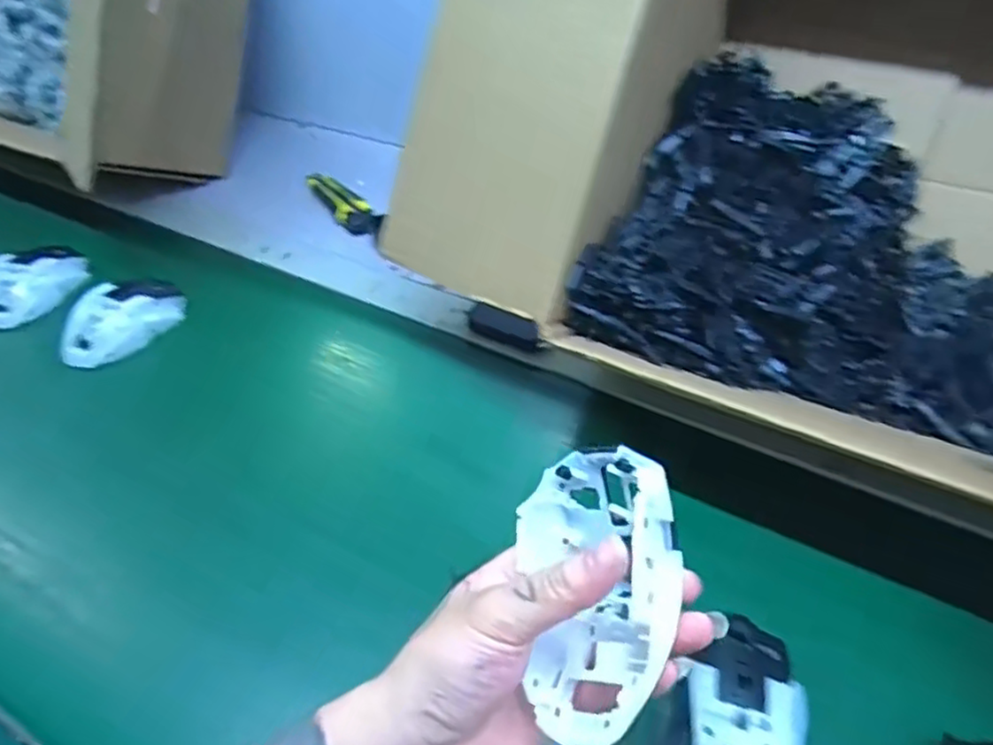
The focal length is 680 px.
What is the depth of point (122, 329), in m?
0.592
